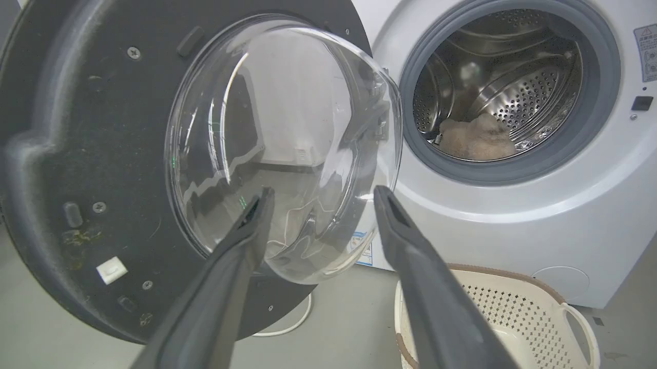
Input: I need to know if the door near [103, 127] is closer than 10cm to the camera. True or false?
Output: False.
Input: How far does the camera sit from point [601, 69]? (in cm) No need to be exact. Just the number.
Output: 35
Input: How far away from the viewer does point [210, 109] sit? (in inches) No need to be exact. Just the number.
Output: 8
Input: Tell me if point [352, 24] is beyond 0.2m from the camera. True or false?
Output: True.
